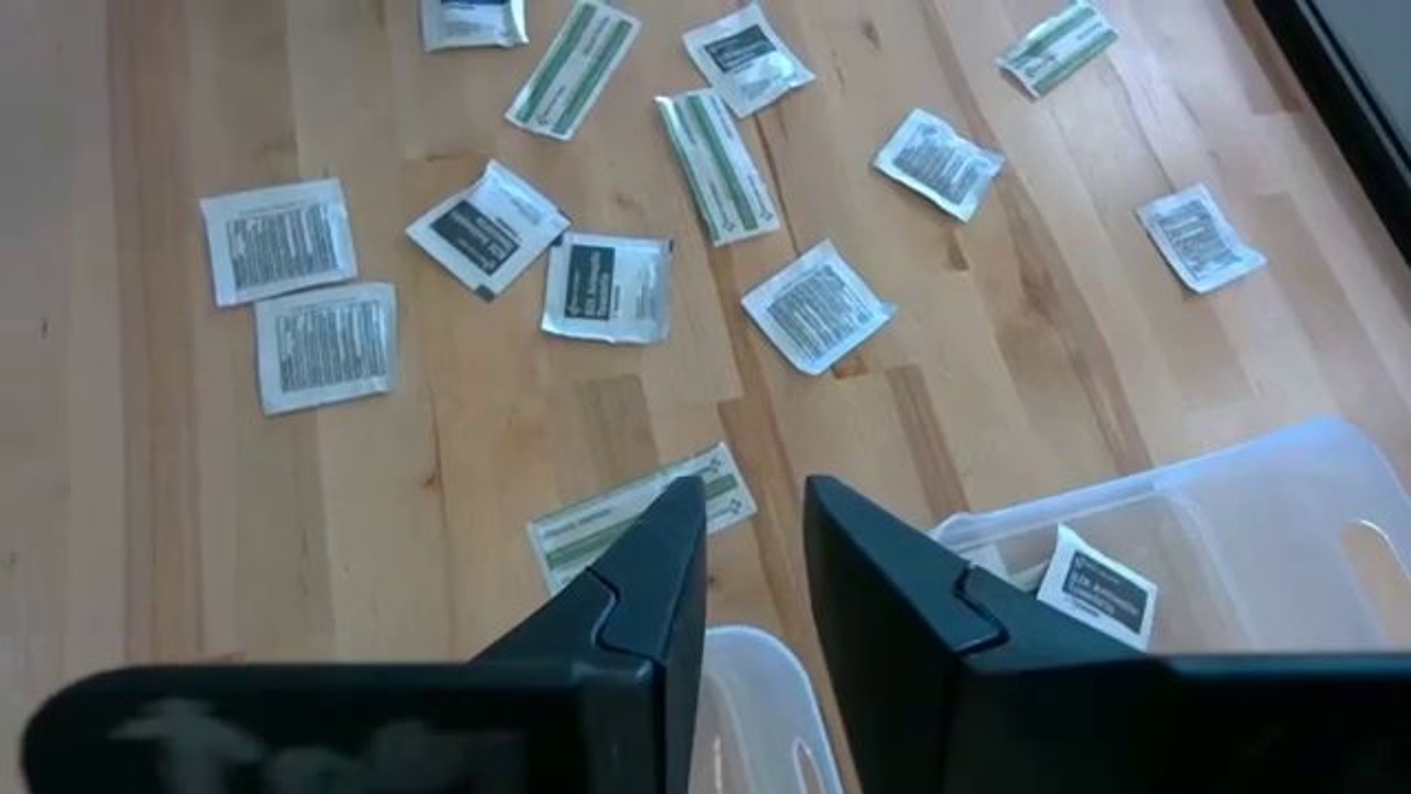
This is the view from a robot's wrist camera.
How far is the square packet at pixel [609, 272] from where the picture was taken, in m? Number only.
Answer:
0.329
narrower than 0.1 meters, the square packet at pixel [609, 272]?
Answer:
Yes
